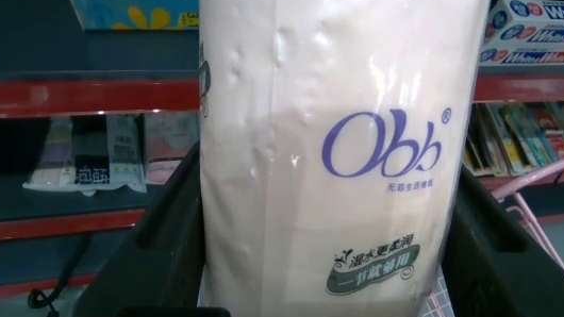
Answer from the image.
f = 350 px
Depth-wise, of the spot at <32, 96> and the spot at <520, 134>, the nearer is the spot at <32, 96>.
Depth-wise, of the spot at <501, 178> and the spot at <7, 189>, the nearer is the spot at <7, 189>.
Depth-wise, of the spot at <474, 160> and the spot at <17, 144>, the nearer is the spot at <17, 144>.
The estimated depth of the spot at <118, 163> from the camera is 28 inches.
In the real scene, the spot at <32, 96> and the spot at <520, 134> are separated by 44 inches, point to point.
